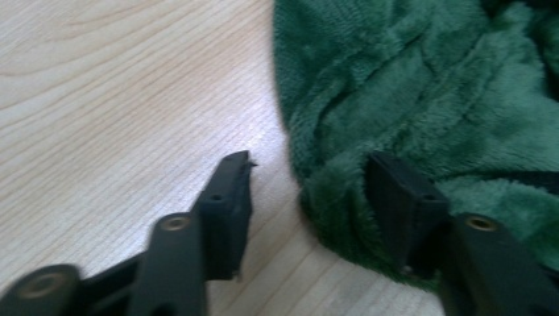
The point at column 247, row 120 appears at a camera distance of 4.5 in.
The depth at the point at column 21, row 225 is 4.0 in.
The depth at the point at column 347, row 24 is 3.9 in.
The depth at the point at column 278, row 66 is 4.2 in.
Looking at the point at column 404, row 192 and the point at column 244, row 104, what sits nearer the lens is the point at column 404, row 192.
In this image, the depth of the point at column 82, row 169 is roughly 4.2 in.
